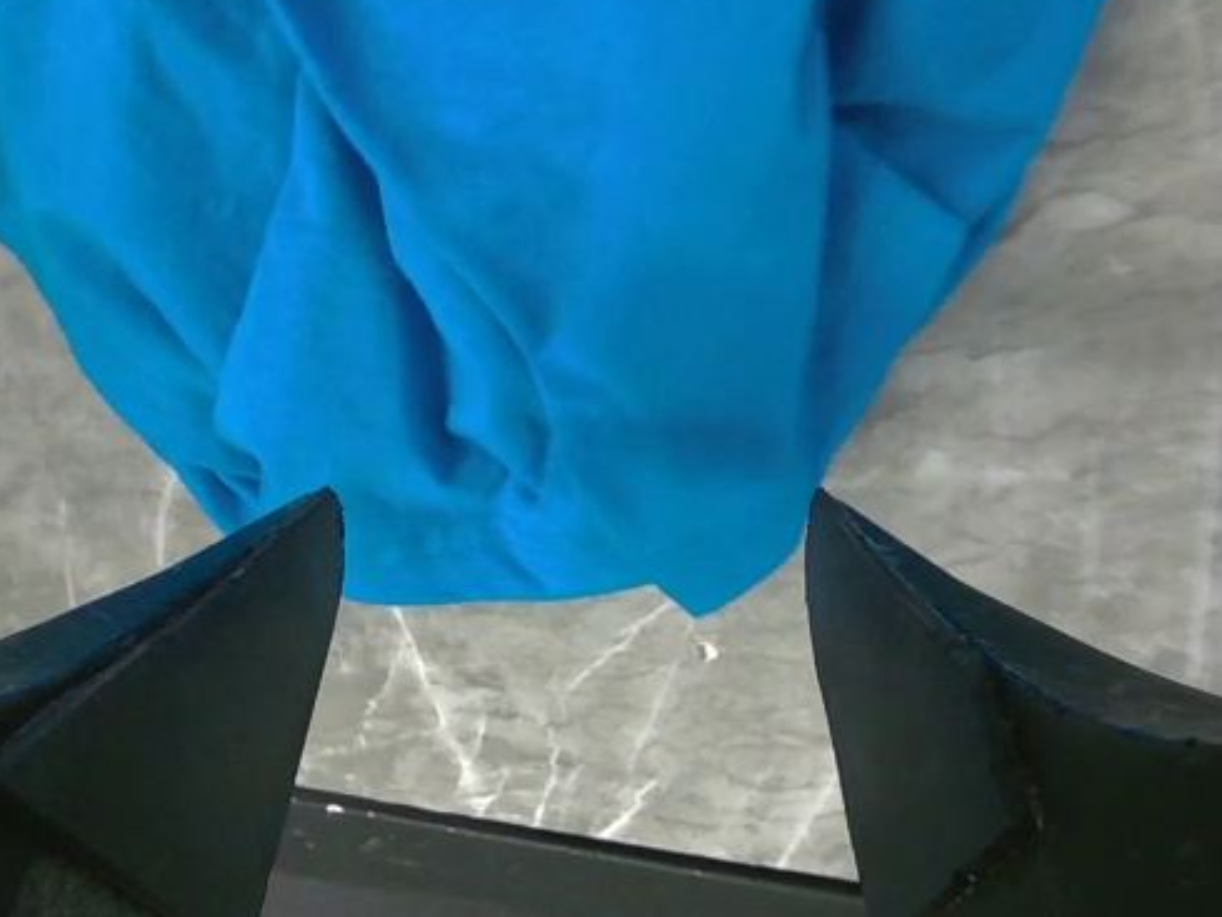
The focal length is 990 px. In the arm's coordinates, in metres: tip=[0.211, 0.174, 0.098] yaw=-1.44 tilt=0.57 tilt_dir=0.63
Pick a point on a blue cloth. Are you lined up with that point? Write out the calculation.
Blue cloth: pixel (511, 173)
Spot straight below the gripper: (636, 428)
Error right in the image ≈ -0.022 m
Error up in the image ≈ 0.045 m
Image right, in the arm's axes = (cos(yaw), sin(yaw)) = (cos(-1.44), sin(-1.44)) = (0.130, -0.991)
Image up, in the arm's axes = (-sin(yaw), cos(yaw)) = (0.991, 0.130)
Move = error right · image right + error up · image up = -0.022 · (0.130, -0.991) + 0.045 · (0.991, 0.130) = (0.042, 0.028) m
Goal = tip + move = (0.211, 0.174) + (0.042, 0.028) = (0.253, 0.202) m
Length of the move = √(0.042² + 0.028²) = 0.050 m
Lined up (within 0.02 m)? 0.050 ≥ 0.02, so no
